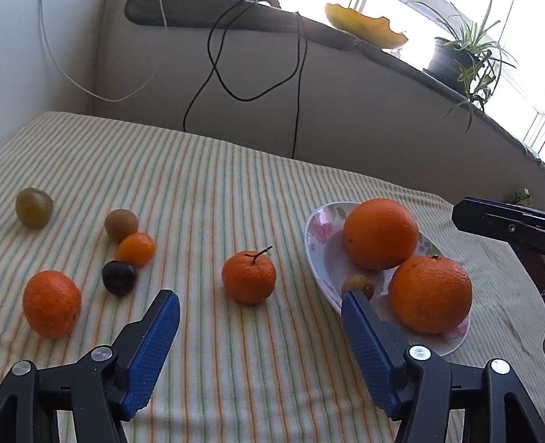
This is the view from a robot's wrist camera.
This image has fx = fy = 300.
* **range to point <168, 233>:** 0.230 m
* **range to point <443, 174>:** 0.667 m
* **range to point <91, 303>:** 0.159 m
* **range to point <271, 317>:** 0.200 m
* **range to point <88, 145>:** 0.278 m
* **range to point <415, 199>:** 0.431 m
